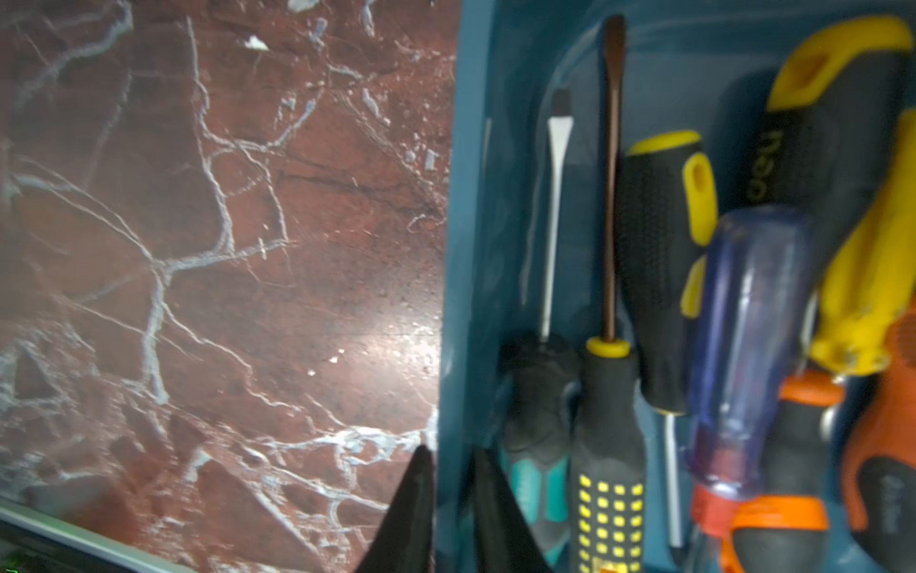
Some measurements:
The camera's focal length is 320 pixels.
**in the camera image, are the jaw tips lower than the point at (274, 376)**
Yes.

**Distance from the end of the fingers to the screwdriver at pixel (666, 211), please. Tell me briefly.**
The gap from the gripper tips to the screwdriver at pixel (666, 211) is around 9.1 cm.

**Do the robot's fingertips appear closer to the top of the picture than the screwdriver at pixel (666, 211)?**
No.

